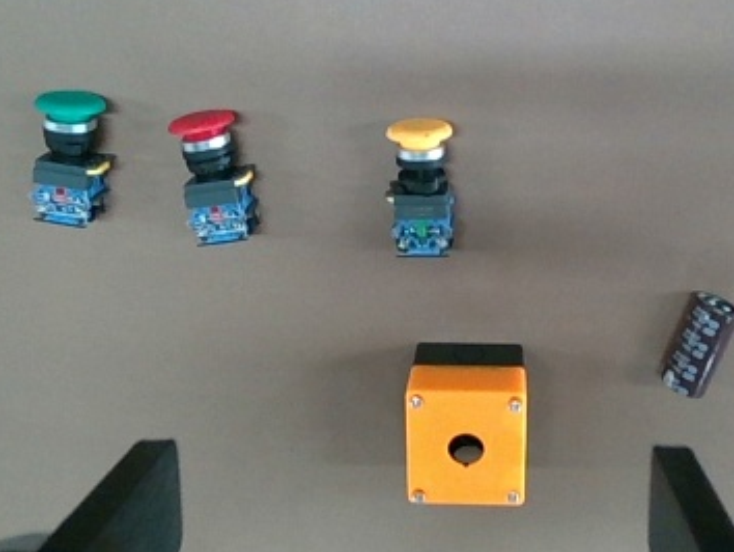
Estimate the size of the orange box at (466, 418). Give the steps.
Actual size ≈ 9.6 cm
Edges: (464, 502), (468, 345)
Size in pixels = √((468 − 464)² + (502 − 345)²) = 157 px
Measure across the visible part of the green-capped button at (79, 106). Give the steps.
Actual size ≈ 3.8 cm
Edges: (36, 106), (104, 106)
Size in pixels = 104 − 36 = 68 px
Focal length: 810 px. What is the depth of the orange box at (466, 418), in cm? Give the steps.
Distance from the camera = focal length × actual size / size in pixels = 810 × 9.6 / 157 = 49.5 cm
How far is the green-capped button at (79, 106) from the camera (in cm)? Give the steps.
Distance from the camera = focal length × actual size / size in pixels = 810 × 3.8 / 68 = 45.3 cm
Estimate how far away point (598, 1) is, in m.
0.470
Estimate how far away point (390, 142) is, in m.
0.496
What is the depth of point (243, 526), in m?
0.578
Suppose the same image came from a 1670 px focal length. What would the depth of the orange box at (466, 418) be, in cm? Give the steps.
Distance from the camera = focal length × actual size / size in pixels = 1670 × 9.6 / 157 = 102.1 cm
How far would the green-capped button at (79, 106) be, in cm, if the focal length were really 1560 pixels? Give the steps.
Distance from the camera = focal length × actual size / size in pixels = 1560 × 3.8 / 68 = 87.2 cm
